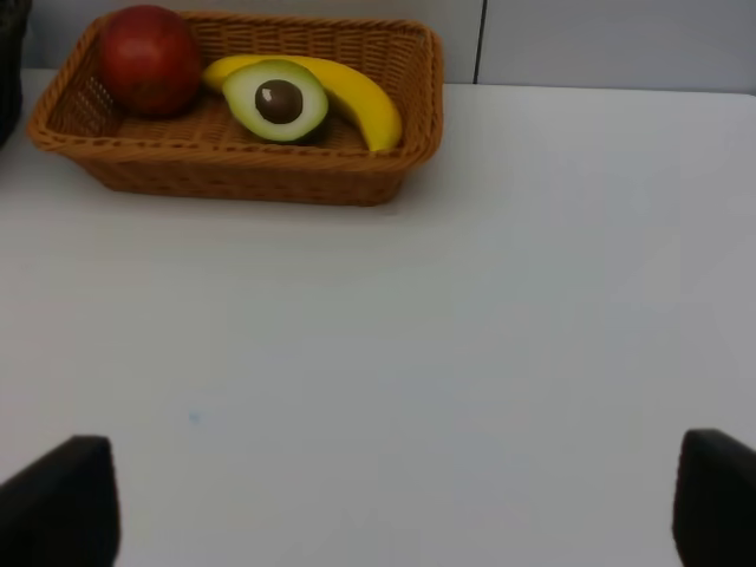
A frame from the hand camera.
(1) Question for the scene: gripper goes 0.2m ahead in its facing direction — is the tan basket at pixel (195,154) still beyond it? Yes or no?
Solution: yes
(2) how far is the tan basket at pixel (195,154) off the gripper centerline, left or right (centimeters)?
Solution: 12.6cm to the left, roughly.
